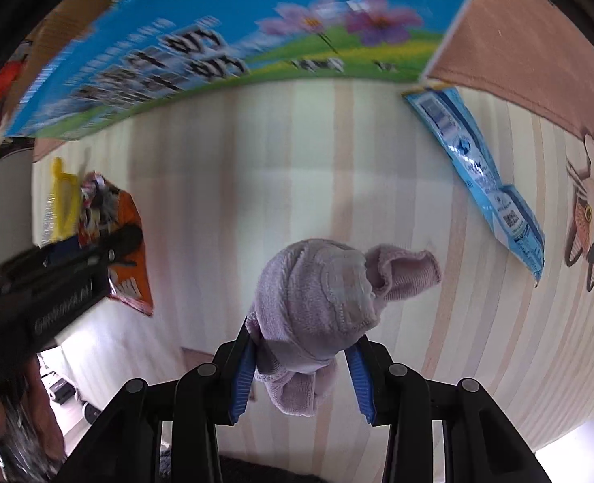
Operator: What's the distance from my viewpoint to the spot at (441, 188)? Measure in cm.
Robot: 14.8 cm
Operator: What's the distance from my viewpoint to the spot at (353, 239)? Measure in cm.
Robot: 16.4 cm
Operator: What's the distance from my viewpoint to the spot at (472, 89)? Measure in cm.
Robot: 12.8 cm
Operator: What's the distance from my viewpoint to the spot at (405, 177)? Measure in cm.
Robot: 15.1 cm
Operator: What's the distance from my viewpoint to the spot at (374, 466)? Measure in cm.
Robot: 20.1 cm
